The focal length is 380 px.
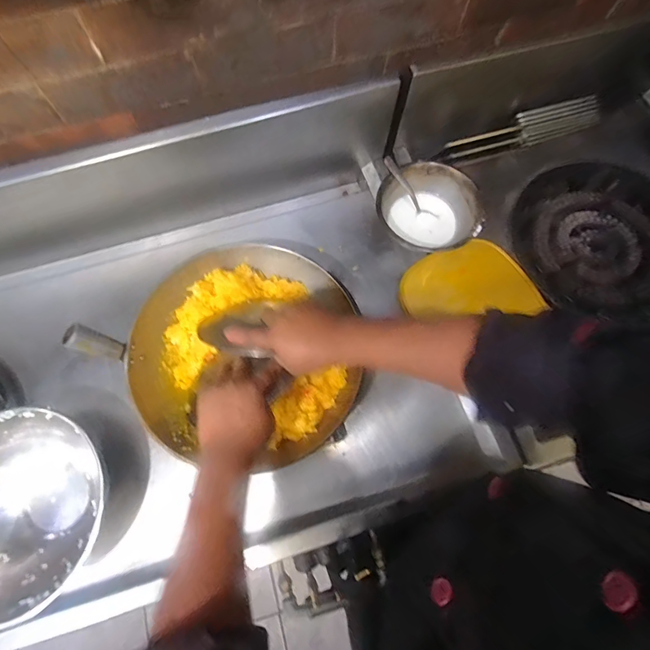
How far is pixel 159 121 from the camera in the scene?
1.921 ft

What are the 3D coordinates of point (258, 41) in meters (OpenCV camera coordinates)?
(-0.094, -0.398, 0.500)

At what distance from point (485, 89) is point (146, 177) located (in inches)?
27.31

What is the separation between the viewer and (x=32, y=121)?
1.673 ft

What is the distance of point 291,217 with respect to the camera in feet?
2.374

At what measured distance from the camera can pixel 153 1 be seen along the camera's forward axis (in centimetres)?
41.0

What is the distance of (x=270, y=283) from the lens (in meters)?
0.630

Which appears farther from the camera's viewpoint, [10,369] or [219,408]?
[10,369]

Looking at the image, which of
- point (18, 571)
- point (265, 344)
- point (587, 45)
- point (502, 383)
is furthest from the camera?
point (587, 45)

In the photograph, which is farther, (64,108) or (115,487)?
(115,487)

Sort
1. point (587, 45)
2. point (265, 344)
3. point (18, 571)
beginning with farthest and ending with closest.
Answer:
1. point (587, 45)
2. point (18, 571)
3. point (265, 344)

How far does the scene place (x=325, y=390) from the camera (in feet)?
1.861

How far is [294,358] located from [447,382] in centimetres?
17.2

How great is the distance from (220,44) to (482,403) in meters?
0.554

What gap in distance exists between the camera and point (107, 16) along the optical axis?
1.342 ft

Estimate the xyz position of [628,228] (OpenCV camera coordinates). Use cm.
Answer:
(55.2, -17.9, 72.1)

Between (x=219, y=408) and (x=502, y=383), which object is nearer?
(x=502, y=383)

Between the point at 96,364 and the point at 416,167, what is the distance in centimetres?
66.6

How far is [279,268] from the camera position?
63.4 centimetres

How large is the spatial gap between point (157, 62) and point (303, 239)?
1.192 feet

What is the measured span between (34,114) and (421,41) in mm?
601

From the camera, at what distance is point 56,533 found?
57.5 centimetres

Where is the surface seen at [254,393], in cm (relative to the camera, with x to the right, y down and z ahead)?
(-8.4, 7.9, 44.1)
